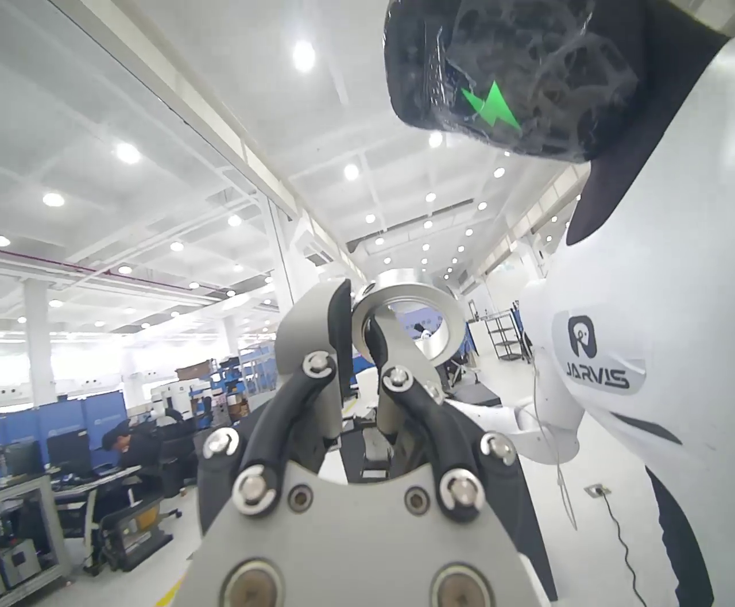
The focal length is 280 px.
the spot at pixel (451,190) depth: 6.12 metres
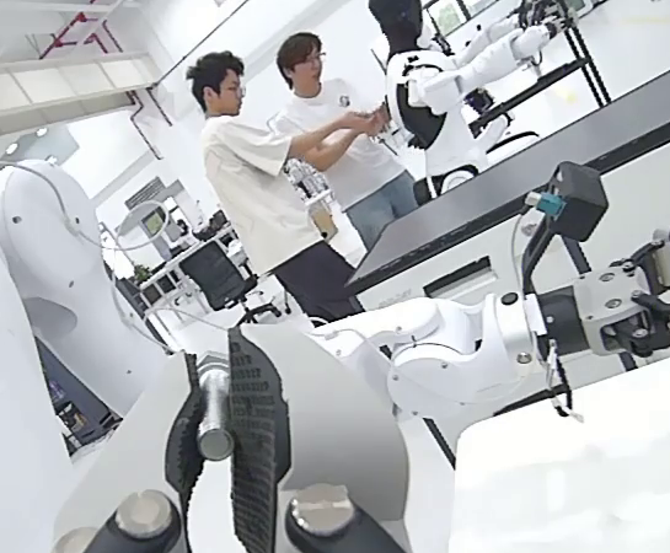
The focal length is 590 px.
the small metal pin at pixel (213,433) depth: 0.11 metres
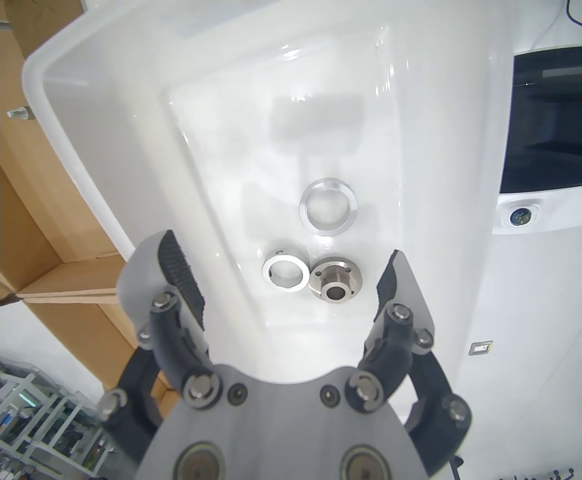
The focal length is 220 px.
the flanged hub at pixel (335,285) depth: 0.21 metres
